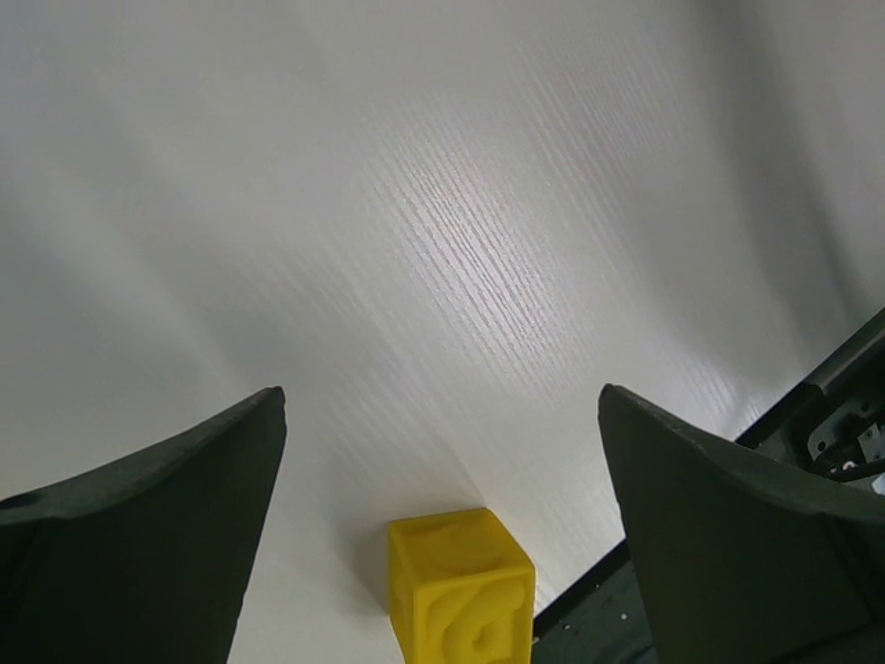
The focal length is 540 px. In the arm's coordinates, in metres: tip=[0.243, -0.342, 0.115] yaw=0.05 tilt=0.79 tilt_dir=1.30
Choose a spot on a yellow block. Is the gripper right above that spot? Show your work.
Yellow block: at (462, 577)
Spot straight below the gripper: (375, 346)
Offset right in the image ≈ 0.025 m
Offset up in the image ≈ -0.091 m
Image right, in the arm's axes = (cos(yaw), sin(yaw)) = (cos(0.05), sin(0.05)) = (0.999, 0.050)
Image up, in the arm's axes = (-sin(yaw), cos(yaw)) = (-0.050, 0.999)
Move = offset right * image right + offset up * image up = 0.025 * (0.999, 0.050) + (-0.091) * (-0.050, 0.999) = (0.030, -0.090) m
Goal = tip + move = (0.243, -0.342) + (0.030, -0.090) = (0.273, -0.432) m
Length of the move = sqrt(0.030^2 + (-0.090)^2) = 0.095 m
Lined up (within 0.02 m)? 0.095 >= 0.02, so no
